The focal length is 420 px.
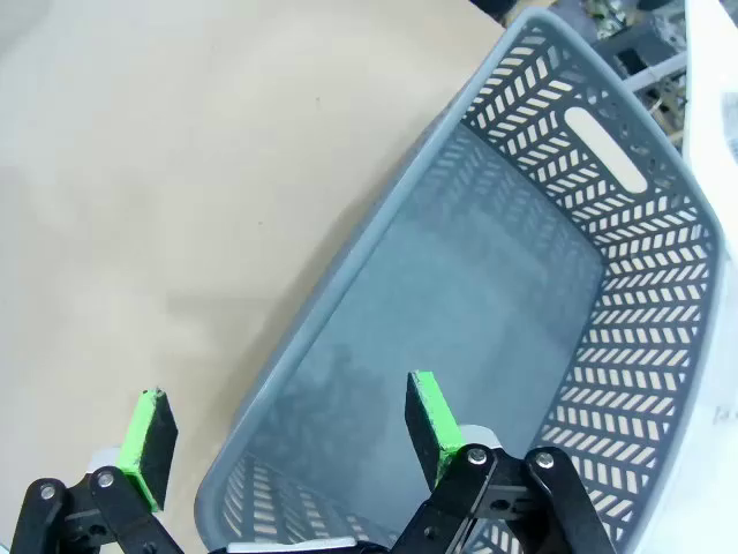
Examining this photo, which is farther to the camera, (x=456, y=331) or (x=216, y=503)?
(x=456, y=331)

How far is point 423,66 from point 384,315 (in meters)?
0.201

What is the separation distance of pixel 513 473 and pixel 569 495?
0.63 inches

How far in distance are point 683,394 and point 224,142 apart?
0.329 metres

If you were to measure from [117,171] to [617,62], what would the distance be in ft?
7.326

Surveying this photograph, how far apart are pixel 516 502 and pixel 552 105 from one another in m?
0.247

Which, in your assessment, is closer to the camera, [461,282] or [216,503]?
[216,503]

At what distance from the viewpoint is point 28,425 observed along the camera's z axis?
7.38 inches

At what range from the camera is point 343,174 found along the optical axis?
0.885 feet

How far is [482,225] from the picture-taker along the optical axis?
29.6 cm

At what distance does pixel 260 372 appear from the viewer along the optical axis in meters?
0.242

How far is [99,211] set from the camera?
0.713 feet

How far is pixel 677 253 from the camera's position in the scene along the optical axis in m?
0.263

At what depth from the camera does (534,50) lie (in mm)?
213

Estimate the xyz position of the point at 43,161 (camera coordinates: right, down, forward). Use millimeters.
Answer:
(-212, -81, 206)

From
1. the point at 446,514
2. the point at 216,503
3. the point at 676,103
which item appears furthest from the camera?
the point at 676,103

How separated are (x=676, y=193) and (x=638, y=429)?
6.43 inches

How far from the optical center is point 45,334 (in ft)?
0.653

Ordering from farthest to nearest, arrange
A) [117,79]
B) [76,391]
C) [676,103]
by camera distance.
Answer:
[676,103], [117,79], [76,391]

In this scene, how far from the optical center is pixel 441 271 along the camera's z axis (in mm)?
281

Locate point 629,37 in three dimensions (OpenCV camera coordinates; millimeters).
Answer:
(1199, -1140, 1413)

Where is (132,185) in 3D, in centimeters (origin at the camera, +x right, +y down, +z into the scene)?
(-14.6, -6.2, 22.6)

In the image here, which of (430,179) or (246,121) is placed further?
(430,179)
